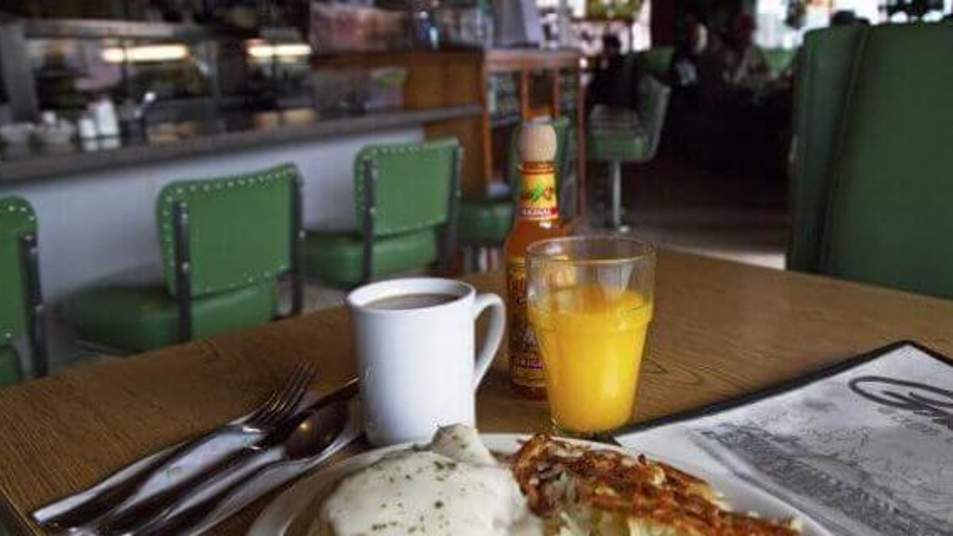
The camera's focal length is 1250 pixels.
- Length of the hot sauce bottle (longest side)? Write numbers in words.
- nineteen centimetres
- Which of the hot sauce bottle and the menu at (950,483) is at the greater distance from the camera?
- the hot sauce bottle
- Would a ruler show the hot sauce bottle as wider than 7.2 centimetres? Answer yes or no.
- no
